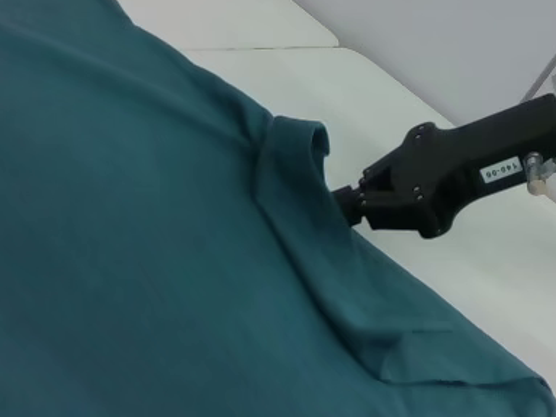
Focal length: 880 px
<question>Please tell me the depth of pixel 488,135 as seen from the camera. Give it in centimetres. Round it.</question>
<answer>50cm, roughly.</answer>
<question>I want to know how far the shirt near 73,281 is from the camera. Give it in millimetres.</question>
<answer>Its depth is about 379mm.</answer>
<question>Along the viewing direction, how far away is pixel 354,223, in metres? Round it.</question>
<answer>Approximately 0.54m.</answer>
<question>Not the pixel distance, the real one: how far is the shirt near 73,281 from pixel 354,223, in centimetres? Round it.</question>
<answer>About 21cm.</answer>
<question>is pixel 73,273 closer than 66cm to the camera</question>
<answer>yes</answer>
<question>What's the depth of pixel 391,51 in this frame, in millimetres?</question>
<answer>891mm, roughly.</answer>
